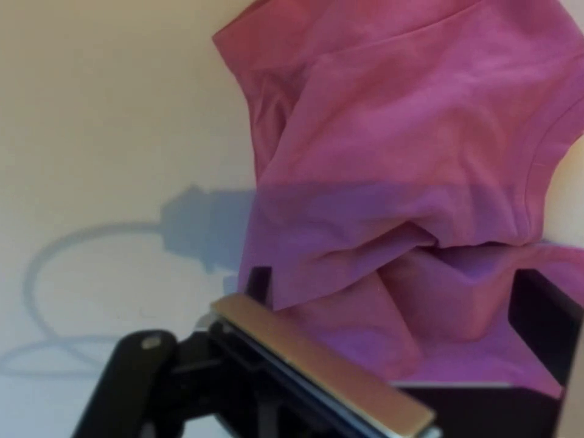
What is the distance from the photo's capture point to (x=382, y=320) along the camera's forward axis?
24.6 centimetres

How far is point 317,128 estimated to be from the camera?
0.673 feet

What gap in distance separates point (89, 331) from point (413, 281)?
0.706 feet

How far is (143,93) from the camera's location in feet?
0.745

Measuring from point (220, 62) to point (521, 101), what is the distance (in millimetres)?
141

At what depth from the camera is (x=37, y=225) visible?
269 millimetres

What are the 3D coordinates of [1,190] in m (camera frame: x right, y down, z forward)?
(-0.164, -0.016, 0.260)

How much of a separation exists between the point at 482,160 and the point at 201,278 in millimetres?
173

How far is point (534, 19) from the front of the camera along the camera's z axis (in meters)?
0.189

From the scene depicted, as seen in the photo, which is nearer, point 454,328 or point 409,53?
point 409,53

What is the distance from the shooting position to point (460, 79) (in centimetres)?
19.5

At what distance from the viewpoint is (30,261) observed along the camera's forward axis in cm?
28.1

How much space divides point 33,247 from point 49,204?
0.034m

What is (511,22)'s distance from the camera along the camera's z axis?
0.192 m

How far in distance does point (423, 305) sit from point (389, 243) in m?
0.049

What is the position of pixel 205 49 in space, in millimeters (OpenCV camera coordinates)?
(-41, -80, 214)

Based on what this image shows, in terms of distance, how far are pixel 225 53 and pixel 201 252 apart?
0.115 m

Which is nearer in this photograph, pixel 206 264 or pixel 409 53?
pixel 409 53

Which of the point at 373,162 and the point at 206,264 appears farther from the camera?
the point at 206,264

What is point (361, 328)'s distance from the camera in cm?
24.9

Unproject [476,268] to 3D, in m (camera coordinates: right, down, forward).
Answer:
(0.100, 0.027, 0.239)
